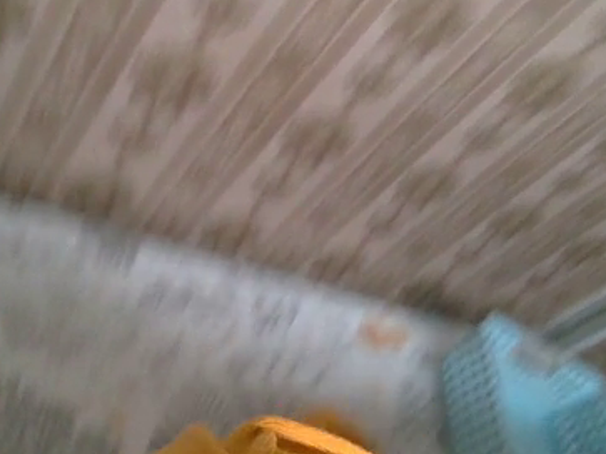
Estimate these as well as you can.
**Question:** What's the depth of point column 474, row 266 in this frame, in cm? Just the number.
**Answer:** 79.2

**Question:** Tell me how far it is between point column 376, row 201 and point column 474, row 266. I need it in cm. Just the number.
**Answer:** 20.3

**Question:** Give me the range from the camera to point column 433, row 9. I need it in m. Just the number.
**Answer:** 0.491

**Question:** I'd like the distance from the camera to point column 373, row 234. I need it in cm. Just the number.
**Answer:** 69.9

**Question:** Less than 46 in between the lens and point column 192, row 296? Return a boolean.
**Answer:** true

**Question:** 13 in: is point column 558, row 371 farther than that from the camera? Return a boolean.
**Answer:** true

